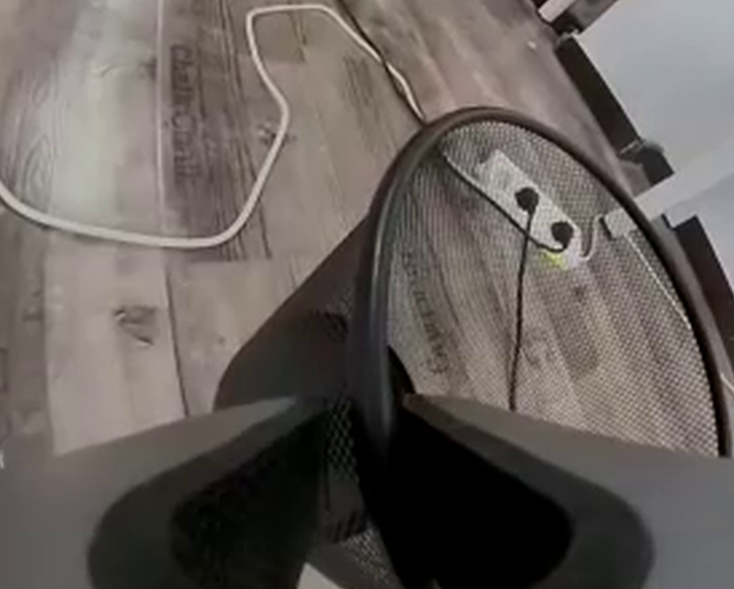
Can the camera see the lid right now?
no
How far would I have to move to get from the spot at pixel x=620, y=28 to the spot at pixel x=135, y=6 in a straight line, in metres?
1.326
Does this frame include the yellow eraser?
no
